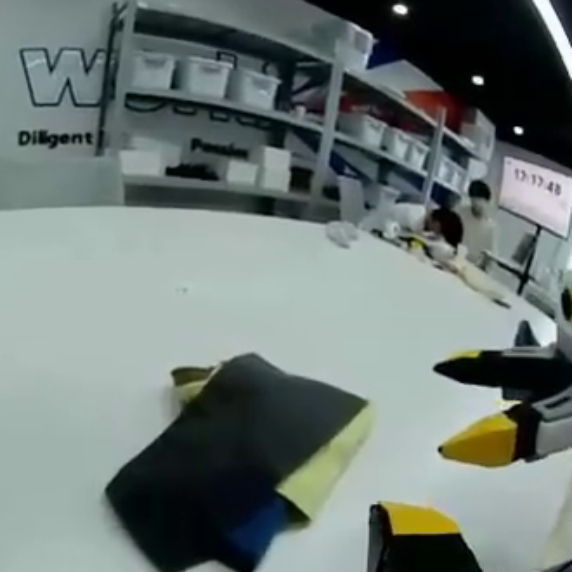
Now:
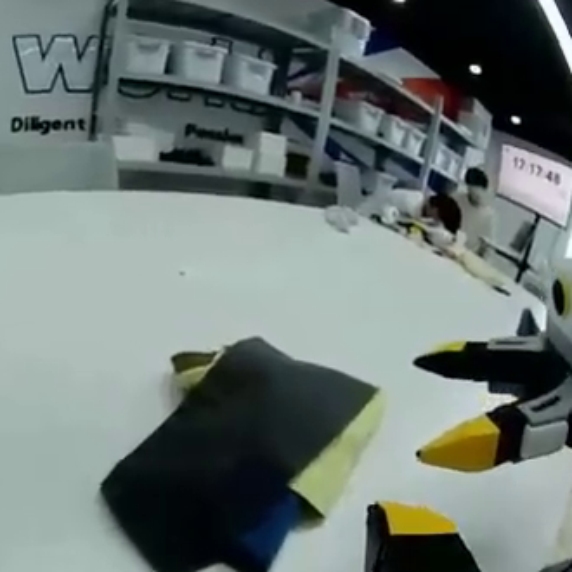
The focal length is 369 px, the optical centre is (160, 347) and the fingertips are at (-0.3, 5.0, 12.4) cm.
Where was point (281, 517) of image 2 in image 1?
[268, 520]
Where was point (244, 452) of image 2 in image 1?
[235, 460]
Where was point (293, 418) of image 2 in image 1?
[283, 428]
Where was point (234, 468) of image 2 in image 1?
[226, 474]
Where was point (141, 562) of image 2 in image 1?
[143, 561]
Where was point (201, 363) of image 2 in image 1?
[200, 377]
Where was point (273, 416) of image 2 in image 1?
[263, 426]
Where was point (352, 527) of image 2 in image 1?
[340, 529]
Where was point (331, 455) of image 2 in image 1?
[319, 461]
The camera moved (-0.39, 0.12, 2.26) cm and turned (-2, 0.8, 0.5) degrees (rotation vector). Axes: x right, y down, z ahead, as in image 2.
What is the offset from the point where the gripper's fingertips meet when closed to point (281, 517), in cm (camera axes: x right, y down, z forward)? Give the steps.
Same point in image 1: (268, 520)
Lens distortion: noticeable, but triangulation still works here
Corrected for the turn = (268, 520) rotated by (2, -0.8, -0.5) degrees = (262, 503)
Parallax in x = 262 - 281 = -19 px
Pixels from centre = 262 - 160 = 102 px
Depth = (focal length · move right - pixels from centre · move ahead) / parallax = (369 · (-0.39) - 102 · 2.26) / (-19) = (-143.91 - 230.52) / (-19) = -374.43 / (-19) = 19.7 cm
Right of the camera ≈ 7.3 cm
Down from the camera ≈ 10.2 cm
Offset = (right, down, depth) - fingertips = (7.3, 10.2, 19.7) - (-0.3, 5.0, 12.4) = (7.6, 5.2, 7.3) cm
Between the fingers? no
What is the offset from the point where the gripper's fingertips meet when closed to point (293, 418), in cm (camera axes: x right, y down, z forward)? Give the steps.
Same point in image 1: (283, 428)
Lens distortion: small
Corrected for the turn = (283, 428) rotated by (2, -0.8, -0.5) degrees = (277, 413)
Parallax in x = 277 - 293 = -16 px
Pixels from centre = 277 - 160 = 117 px
Depth = (focal length · move right - pixels from centre · move ahead) / parallax = (369 · (-0.39) - 117 · 2.26) / (-16) = (-143.91 - 264.42) / (-16) = -408.33 / (-16) = 25.5 cm
Right of the camera ≈ 9.8 cm
Down from the camera ≈ 5.2 cm
Offset = (right, down, depth) - fingertips = (9.8, 5.2, 25.5) - (-0.3, 5.0, 12.4) = (10.1, 0.2, 13.1) cm
Between the fingers? no
